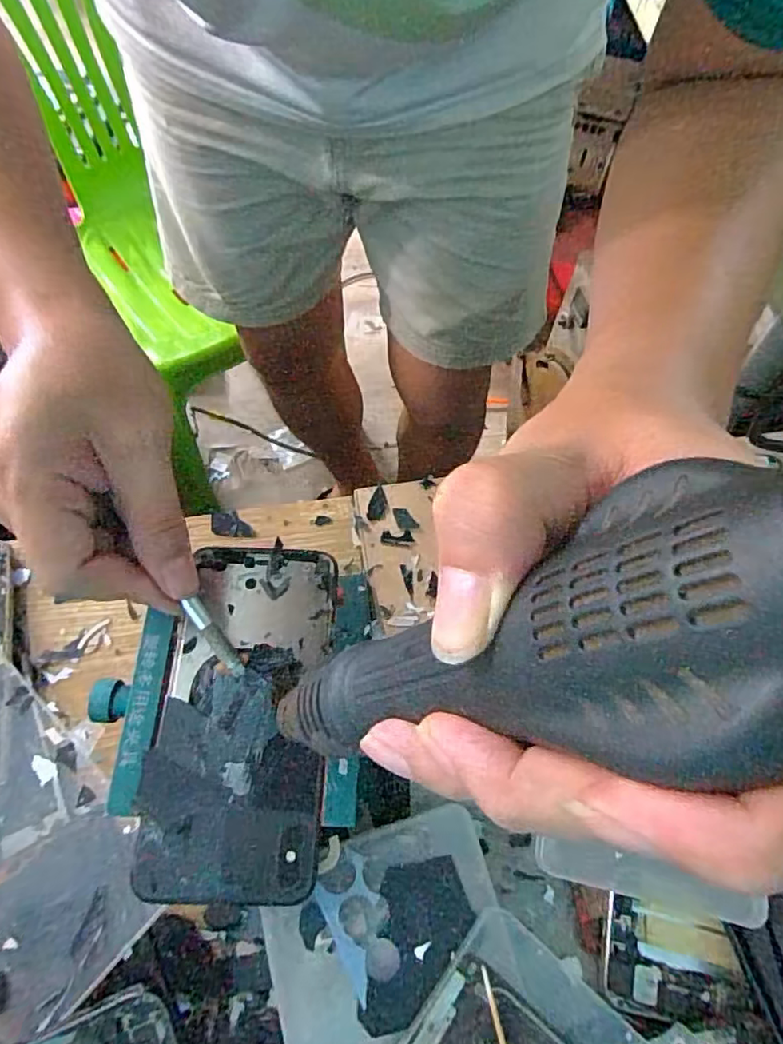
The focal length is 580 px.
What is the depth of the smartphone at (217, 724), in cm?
26.6
